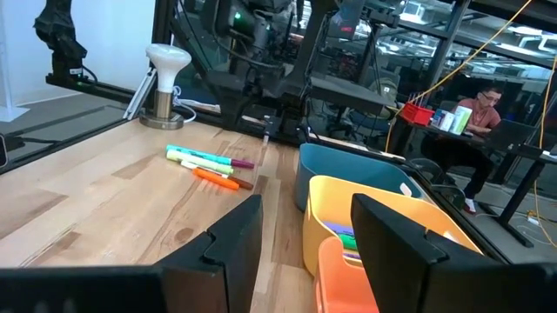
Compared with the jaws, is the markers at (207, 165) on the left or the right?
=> Left.
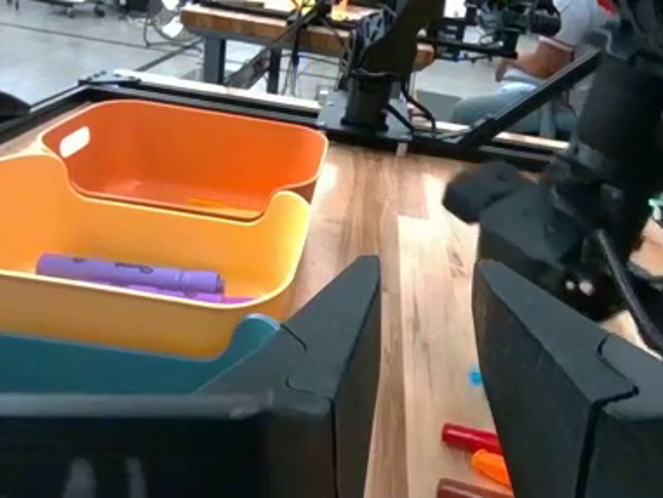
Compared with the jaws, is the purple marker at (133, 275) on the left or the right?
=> Left.
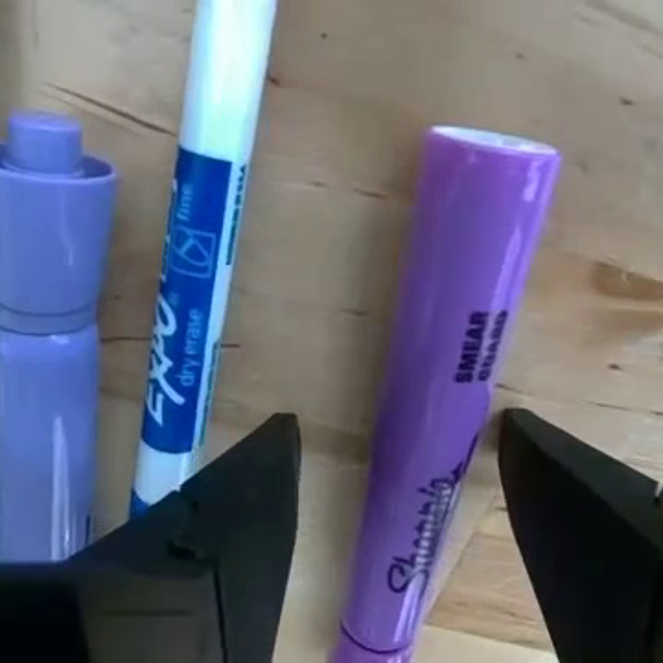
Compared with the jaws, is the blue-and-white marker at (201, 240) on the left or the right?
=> Left.
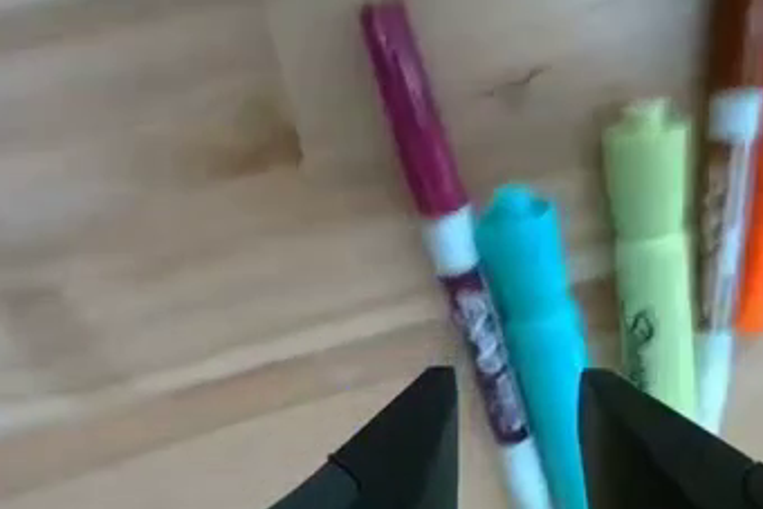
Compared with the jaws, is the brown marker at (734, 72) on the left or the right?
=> Right.
